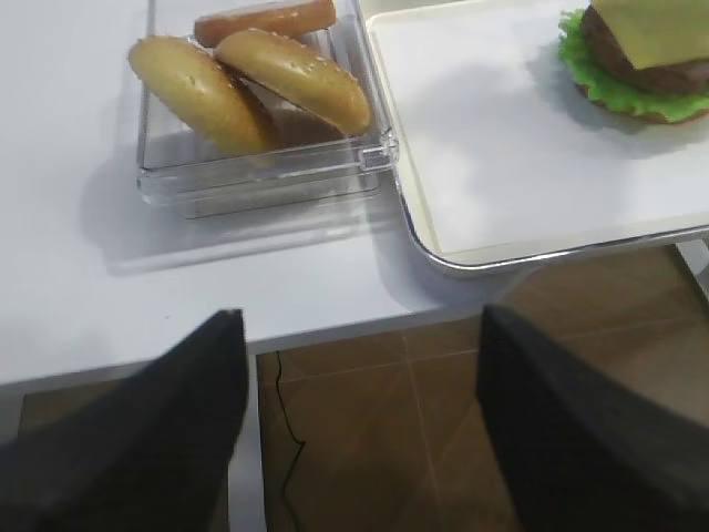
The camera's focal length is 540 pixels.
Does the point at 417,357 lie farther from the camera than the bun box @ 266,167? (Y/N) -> Y
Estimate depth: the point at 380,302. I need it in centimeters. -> 30.3 cm
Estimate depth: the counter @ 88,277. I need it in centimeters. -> 31.9 cm
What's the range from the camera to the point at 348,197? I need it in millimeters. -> 347 mm
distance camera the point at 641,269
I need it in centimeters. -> 121.1 cm
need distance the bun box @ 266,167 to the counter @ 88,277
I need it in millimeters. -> 125 mm
